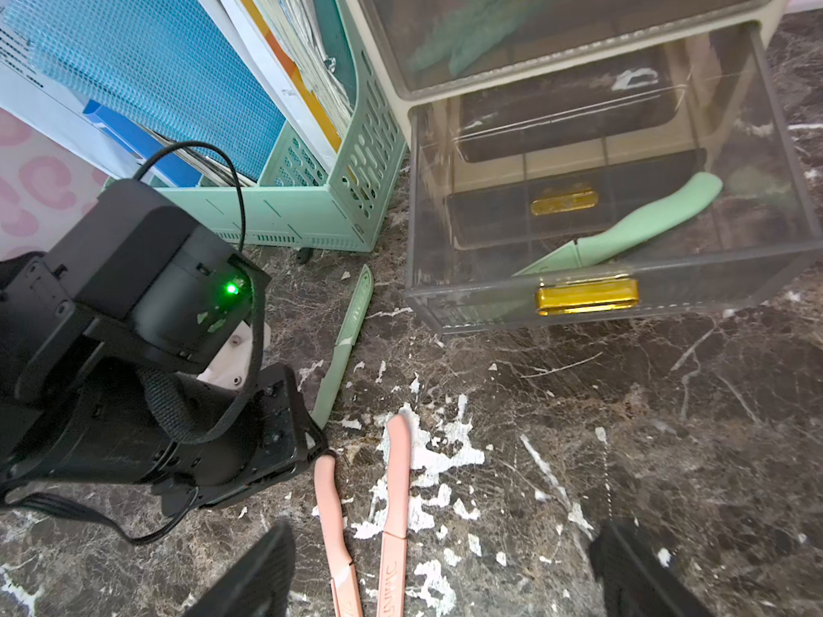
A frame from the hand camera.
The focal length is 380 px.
[INFO] fingers to the drawer located at [637, 145] forward along the approach axis: 22.0cm
[INFO] gripper approach distance the mint green knife located at [363, 293]: 29.5cm
[INFO] the drawer located at [637, 145] above/below tool axis (wrist cam): 8.2cm up
[INFO] the mint green knife located at [363, 293] left-right relation to gripper: left
[INFO] sideways move to the drawer located at [637, 145]: 13.0cm to the right
